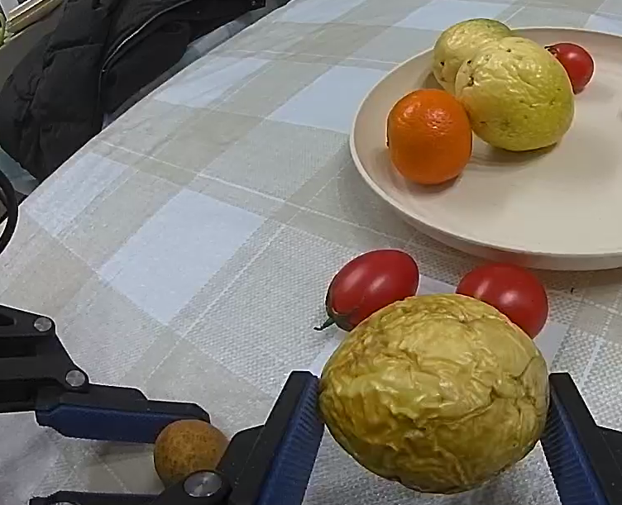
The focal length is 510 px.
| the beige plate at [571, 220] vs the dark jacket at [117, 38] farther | dark jacket |
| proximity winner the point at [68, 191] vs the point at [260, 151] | point at [260, 151] |
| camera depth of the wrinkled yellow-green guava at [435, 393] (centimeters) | 8.9 |
